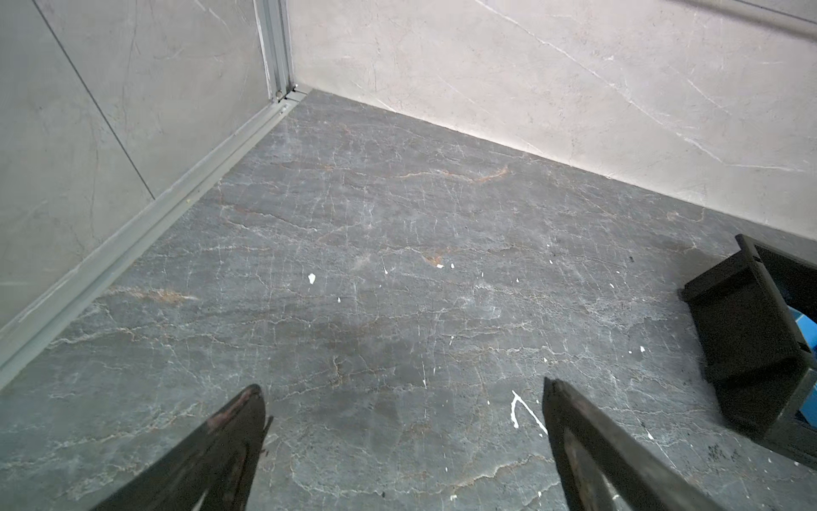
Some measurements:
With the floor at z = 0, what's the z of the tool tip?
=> 14 cm
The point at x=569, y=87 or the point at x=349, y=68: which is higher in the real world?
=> the point at x=569, y=87
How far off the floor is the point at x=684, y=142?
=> 7 cm
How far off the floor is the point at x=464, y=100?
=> 3 cm
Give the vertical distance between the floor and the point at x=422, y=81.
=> 4 cm
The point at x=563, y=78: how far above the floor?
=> 10 cm
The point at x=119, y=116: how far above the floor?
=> 5 cm
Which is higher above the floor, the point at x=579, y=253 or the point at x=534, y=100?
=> the point at x=534, y=100
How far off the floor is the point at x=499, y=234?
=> 0 cm
